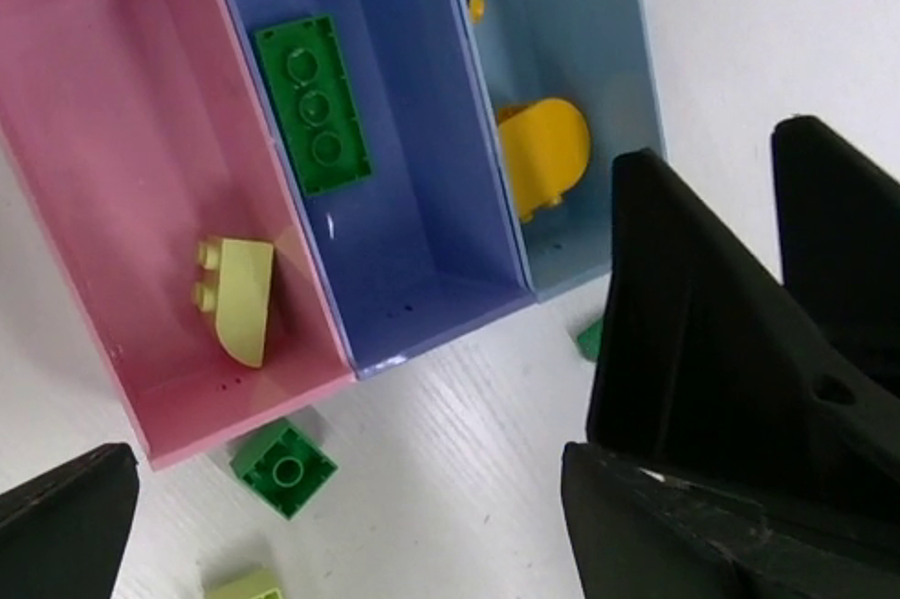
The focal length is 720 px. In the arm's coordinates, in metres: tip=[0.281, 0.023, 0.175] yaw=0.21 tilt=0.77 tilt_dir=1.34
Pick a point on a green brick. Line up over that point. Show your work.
Green brick: at (299, 52)
Going straight down, the gripper lands at: (209, 347)
Offset right in the image ≈ 0.037 m
Offset up in the image ≈ 0.113 m
Image right, in the arm's axes = (cos(yaw), sin(yaw)) = (cos(0.21), sin(0.21)) = (0.978, 0.208)
Image up, in the arm's axes = (-sin(yaw), cos(yaw)) = (-0.208, 0.978)
Move = offset right · image right + offset up · image up = 0.037 · (0.978, 0.208) + 0.113 · (-0.208, 0.978) = (0.013, 0.118) m
Target = tip + move = (0.281, 0.023) + (0.013, 0.118) = (0.294, 0.141) m
Length of the move = √(0.013² + 0.118²) = 0.119 m
Lined up already (within 0.02 m)? 0.119 ≥ 0.02, so no
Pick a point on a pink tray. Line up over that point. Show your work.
Pink tray: at (99, 41)
Going straight down, the gripper lands at: (209, 347)
Offset right in the image ≈ -0.033 m
Offset up in the image ≈ 0.114 m
Image right, in the arm's axes = (cos(yaw), sin(yaw)) = (cos(0.21), sin(0.21)) = (0.978, 0.208)
Image up, in the arm's axes = (-sin(yaw), cos(yaw)) = (-0.208, 0.978)
Move = offset right · image right + offset up · image up = -0.033 · (0.978, 0.208) + 0.114 · (-0.208, 0.978) = (-0.056, 0.105) m
Target = tip + move = (0.281, 0.023) + (-0.056, 0.105) = (0.225, 0.128) m
Length of the move = √((-0.056)² + 0.105²) = 0.119 m
Lined up already (within 0.02 m)? 0.119 ≥ 0.02, so no
